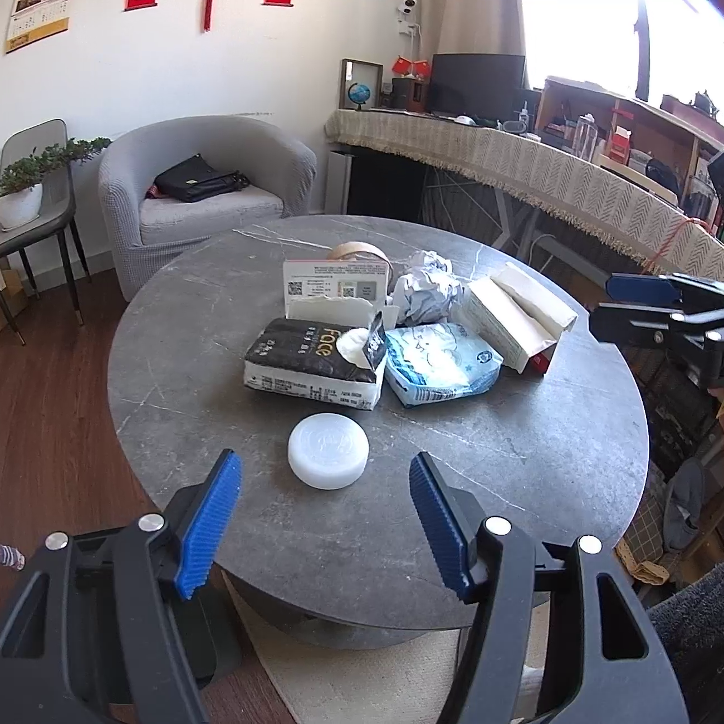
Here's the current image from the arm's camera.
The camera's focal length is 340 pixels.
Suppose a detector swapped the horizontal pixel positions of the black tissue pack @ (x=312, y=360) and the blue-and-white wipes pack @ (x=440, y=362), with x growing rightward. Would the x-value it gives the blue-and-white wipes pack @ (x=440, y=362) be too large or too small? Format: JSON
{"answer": "too small"}
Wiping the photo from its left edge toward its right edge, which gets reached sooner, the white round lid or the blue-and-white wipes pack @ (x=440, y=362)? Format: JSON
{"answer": "the white round lid"}
